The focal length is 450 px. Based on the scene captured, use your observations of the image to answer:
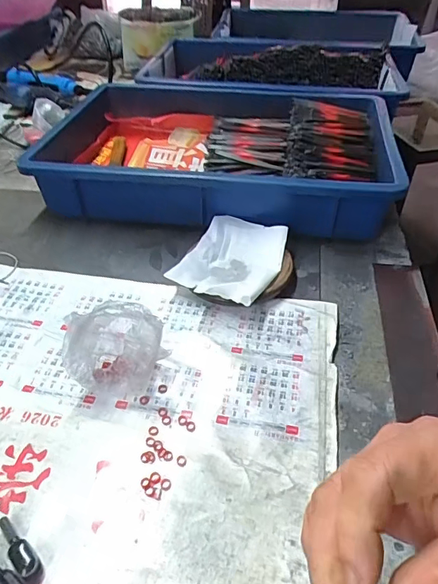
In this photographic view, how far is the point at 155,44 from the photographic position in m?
1.04

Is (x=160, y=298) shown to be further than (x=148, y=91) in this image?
No

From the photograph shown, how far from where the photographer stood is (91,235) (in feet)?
1.79

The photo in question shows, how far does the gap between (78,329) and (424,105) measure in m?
1.34

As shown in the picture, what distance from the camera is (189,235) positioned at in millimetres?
541

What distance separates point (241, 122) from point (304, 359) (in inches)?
16.79

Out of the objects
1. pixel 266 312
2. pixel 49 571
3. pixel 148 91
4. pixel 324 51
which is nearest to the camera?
pixel 49 571

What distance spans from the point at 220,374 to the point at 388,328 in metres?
0.17

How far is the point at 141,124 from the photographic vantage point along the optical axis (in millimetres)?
748

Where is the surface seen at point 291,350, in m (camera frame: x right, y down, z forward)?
(0.064, 0.051, 0.402)

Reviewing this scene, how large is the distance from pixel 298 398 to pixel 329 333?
0.08 metres

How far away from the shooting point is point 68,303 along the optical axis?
0.46 meters

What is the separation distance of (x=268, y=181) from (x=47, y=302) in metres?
0.26

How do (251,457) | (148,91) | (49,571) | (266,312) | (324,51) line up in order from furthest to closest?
(324,51), (148,91), (266,312), (251,457), (49,571)

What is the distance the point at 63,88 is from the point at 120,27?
1.011ft

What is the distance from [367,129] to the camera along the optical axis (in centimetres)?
61.8

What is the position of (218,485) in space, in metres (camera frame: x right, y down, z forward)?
(0.000, 0.133, 0.312)

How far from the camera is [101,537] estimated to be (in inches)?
11.37

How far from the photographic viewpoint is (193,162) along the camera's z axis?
2.241 feet

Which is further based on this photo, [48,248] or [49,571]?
[48,248]

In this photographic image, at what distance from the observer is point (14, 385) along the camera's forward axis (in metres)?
0.38

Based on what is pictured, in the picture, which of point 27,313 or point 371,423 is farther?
point 27,313

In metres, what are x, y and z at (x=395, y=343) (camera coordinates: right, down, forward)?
(0.158, 0.046, 0.408)
